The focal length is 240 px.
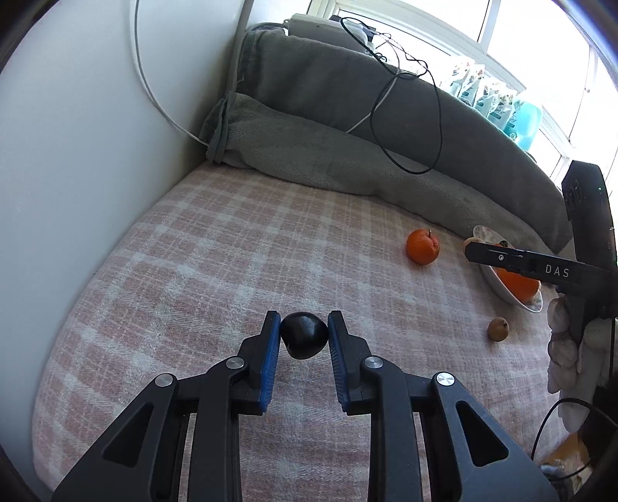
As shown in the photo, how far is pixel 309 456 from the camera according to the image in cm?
10.1

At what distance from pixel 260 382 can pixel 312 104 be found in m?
0.344

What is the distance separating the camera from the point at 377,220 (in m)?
0.289

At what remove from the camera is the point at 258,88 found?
0.277 metres

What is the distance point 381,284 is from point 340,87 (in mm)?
269

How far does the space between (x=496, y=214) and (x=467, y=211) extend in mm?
88

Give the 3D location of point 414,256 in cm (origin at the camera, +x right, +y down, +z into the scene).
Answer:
(12.2, -0.1, 24.5)

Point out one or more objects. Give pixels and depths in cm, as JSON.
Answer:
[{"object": "pink plaid blanket", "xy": [232, 247], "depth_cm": 20.0}]

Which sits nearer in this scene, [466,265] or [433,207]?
[466,265]

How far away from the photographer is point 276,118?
28.5cm

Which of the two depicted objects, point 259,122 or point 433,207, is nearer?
point 259,122

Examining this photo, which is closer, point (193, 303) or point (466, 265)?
point (193, 303)

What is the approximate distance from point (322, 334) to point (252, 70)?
1.134 ft

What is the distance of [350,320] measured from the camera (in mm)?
177

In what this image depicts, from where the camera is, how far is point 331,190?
0.316 metres

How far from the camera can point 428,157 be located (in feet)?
1.029

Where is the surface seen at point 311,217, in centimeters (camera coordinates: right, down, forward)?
(0.7, -4.3, 25.8)

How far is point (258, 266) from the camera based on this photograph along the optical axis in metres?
0.193
